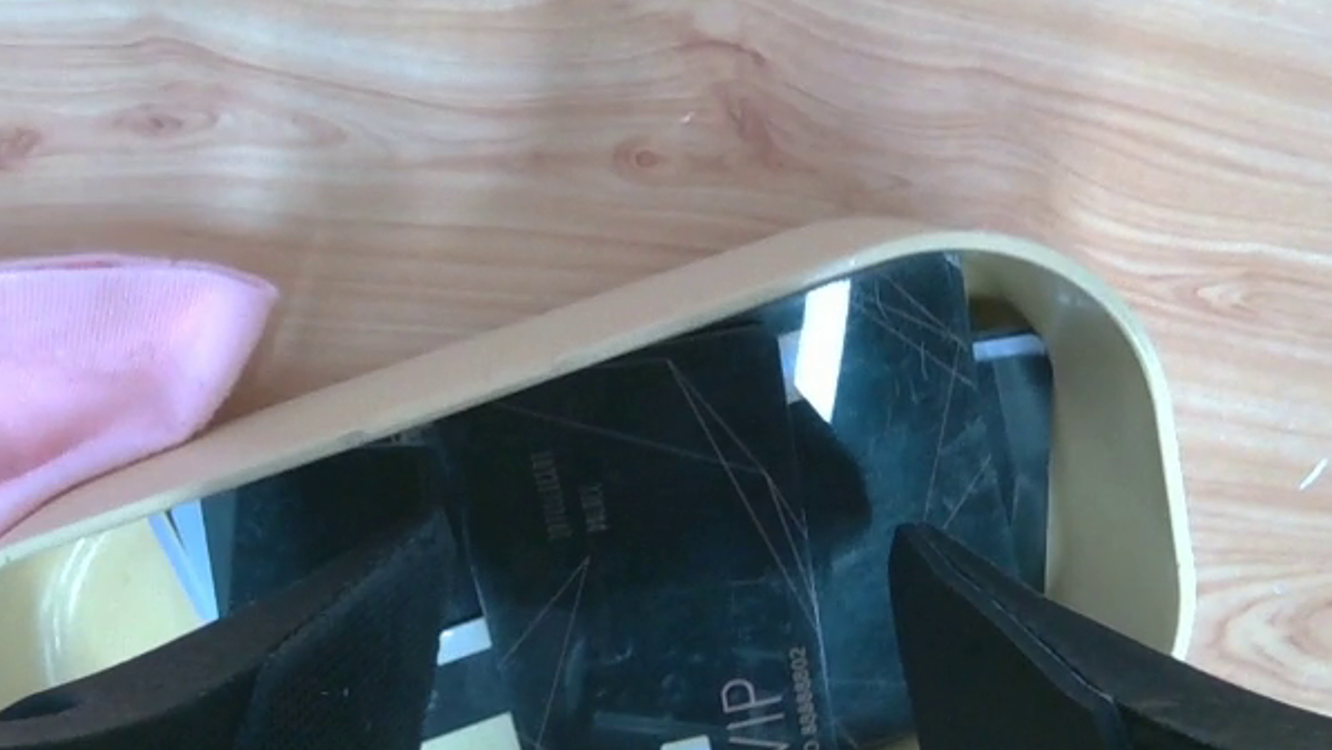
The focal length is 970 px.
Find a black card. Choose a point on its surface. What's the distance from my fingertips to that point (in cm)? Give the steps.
Where the fingertips would meet: at (670, 534), depth ≈ 14.9 cm
Black card: at (634, 532), depth ≈ 15.4 cm
Forward = object depth − fingertip depth = 15.4 − 14.9 = 0.5 cm
Right of the fingertips ≈ -0.6 cm
Down from the fingertips ≈ 0.0 cm
Total distance = √(forward² + right² + down²) = √(0.5² + (-0.6)² + 0.0²) = 0.8 cm
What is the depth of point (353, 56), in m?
0.149
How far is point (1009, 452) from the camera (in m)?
0.163
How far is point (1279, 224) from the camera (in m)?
0.182
